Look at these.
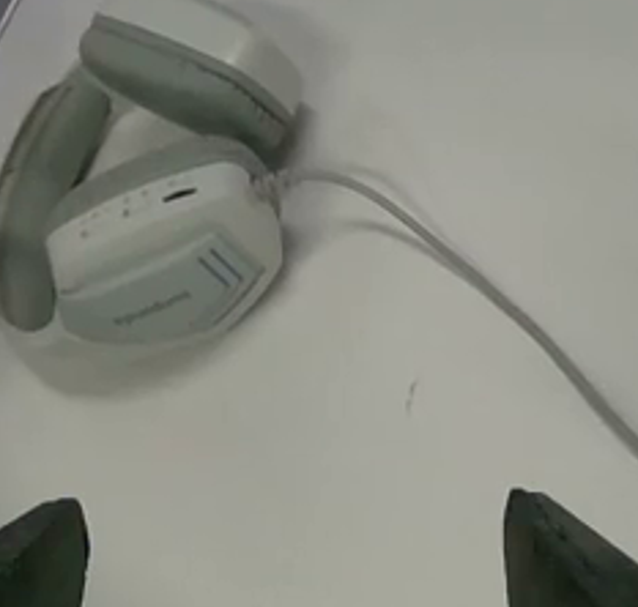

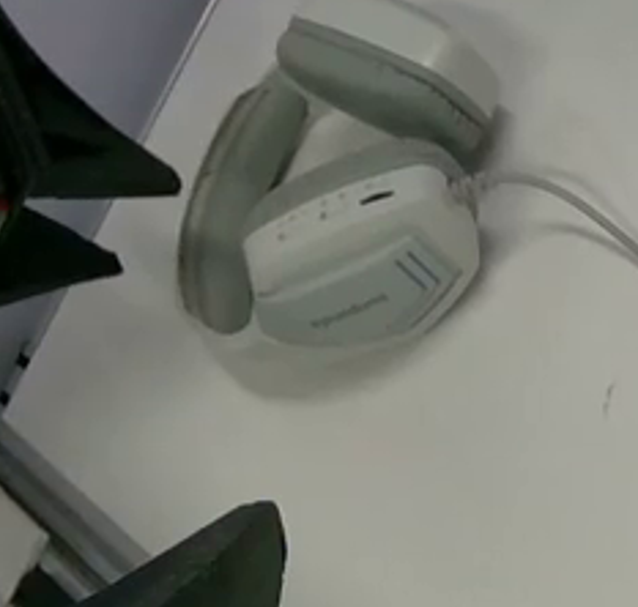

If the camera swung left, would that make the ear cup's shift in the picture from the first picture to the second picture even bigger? Yes
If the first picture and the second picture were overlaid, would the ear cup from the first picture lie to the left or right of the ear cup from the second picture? Left
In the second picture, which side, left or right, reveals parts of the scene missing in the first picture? Left
